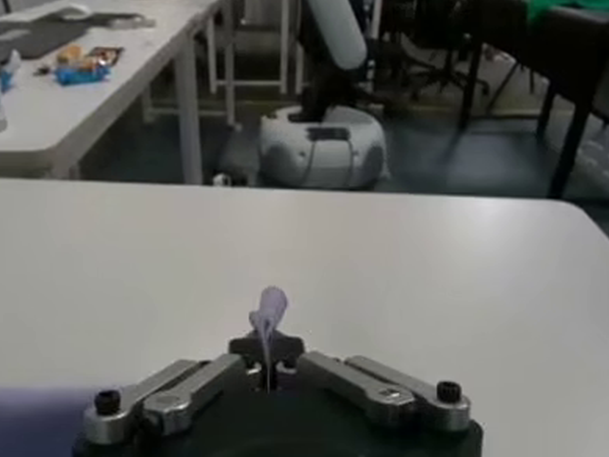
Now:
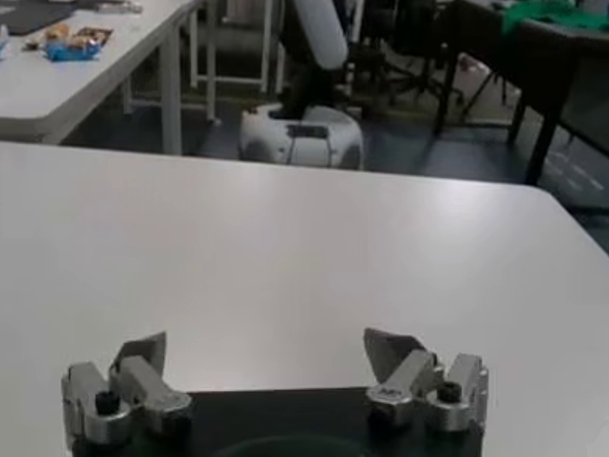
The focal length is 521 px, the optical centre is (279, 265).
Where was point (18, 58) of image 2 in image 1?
[28, 84]
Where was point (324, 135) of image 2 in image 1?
[345, 136]
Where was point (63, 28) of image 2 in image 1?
[74, 50]
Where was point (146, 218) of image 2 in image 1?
[148, 258]
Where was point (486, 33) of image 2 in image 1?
[510, 24]
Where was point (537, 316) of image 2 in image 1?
[572, 360]
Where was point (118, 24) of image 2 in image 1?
[130, 40]
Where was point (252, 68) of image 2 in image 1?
[272, 69]
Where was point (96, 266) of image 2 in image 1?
[94, 318]
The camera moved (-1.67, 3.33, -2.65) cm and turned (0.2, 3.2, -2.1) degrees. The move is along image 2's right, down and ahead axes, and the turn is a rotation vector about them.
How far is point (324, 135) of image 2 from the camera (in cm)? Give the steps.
Same point in image 1: (345, 136)
Lens distortion: small
With the camera's turn undone = (345, 136) rotated by (-0.2, -3.2, 2.1) degrees = (320, 141)
Disparity in y = 141 - 135 = 6 px, too small to triangulate
Depth by eye: about 222.1 cm
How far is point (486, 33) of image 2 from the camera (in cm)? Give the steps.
Same point in image 1: (510, 24)
Lens distortion: small
With the camera's turn undone = (510, 24) rotated by (-0.2, -3.2, 2.1) degrees = (484, 40)
Disparity in y = 40 - 33 = 7 px, too small to triangulate
Depth by eye: about 237.5 cm
